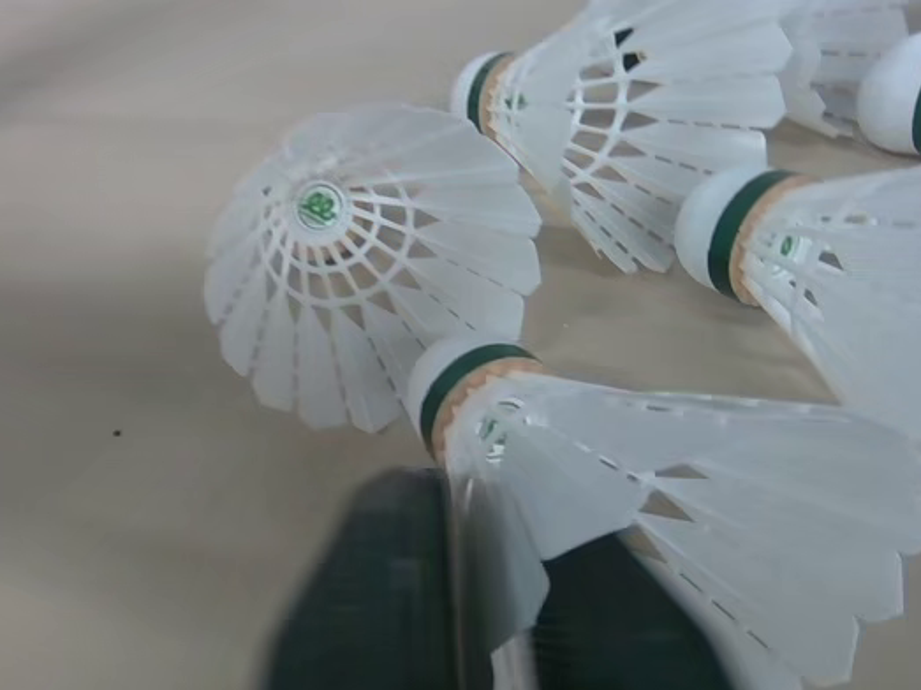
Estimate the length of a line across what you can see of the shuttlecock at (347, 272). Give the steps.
True size ≈ 7.2 cm
Endpoints: (226, 356), (510, 160)
Apparent size = √((510 − 226)² + (356 − 160)²) = 345 px
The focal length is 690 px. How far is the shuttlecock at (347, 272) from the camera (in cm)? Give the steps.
Distance from the camera = focal length × true size / apparent size = 690 × 7.2 / 345 = 14.4 cm
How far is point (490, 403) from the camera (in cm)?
11.3
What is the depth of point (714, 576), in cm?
9.2
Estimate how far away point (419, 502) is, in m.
0.077
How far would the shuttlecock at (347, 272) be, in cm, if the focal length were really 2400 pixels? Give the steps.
Distance from the camera = focal length × true size / apparent size = 2400 × 7.2 / 345 = 50.1 cm
